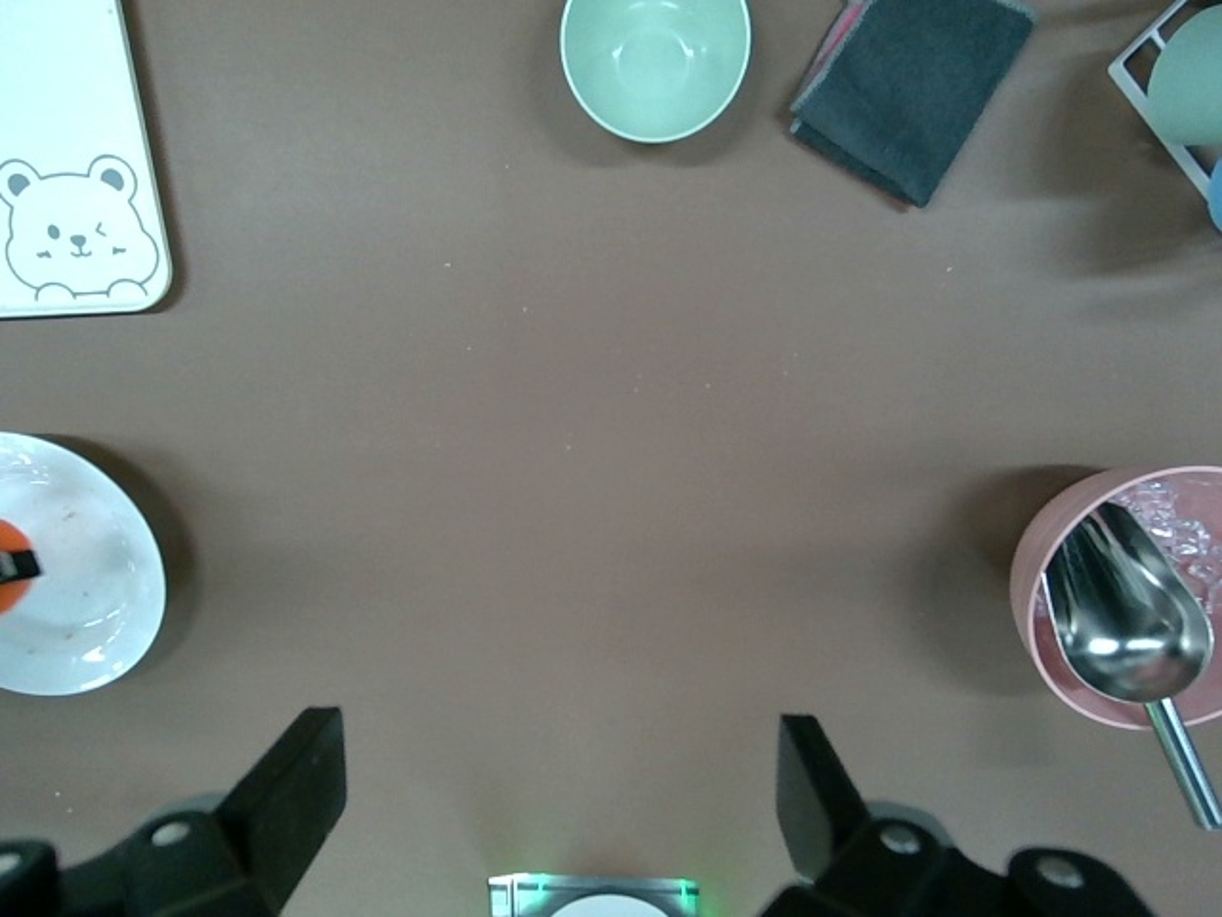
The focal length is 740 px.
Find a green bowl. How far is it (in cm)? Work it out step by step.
Location: (657, 63)
Edge pixels: (564, 72), (745, 72)
Apparent size = 745 - 564 = 181 px
Physical size: about 12.0 cm
Distance from the camera = focal length * physical size / apparent size = 740 * 12.0 / 181 = 49.1 cm
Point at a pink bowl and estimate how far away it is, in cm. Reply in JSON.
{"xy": [1037, 556], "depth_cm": 52.3}
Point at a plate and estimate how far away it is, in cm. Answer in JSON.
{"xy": [67, 572], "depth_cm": 61.6}
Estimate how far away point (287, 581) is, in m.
0.620
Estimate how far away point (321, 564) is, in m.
0.616
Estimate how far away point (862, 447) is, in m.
0.582
